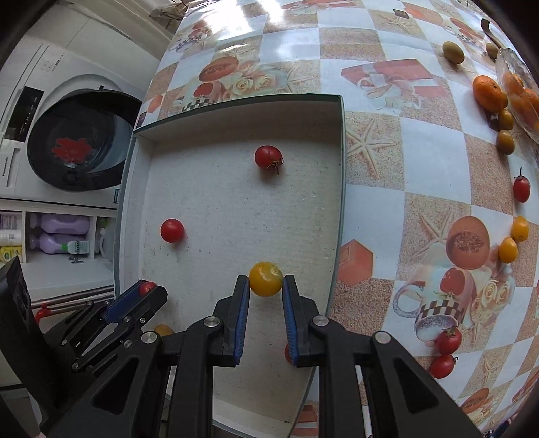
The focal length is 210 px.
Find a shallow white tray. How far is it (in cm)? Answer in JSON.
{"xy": [236, 209], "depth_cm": 16.3}
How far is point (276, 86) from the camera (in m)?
0.16
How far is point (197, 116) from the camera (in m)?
0.15
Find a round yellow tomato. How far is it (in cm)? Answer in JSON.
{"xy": [265, 279], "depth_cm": 12.6}
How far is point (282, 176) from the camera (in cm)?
15.1
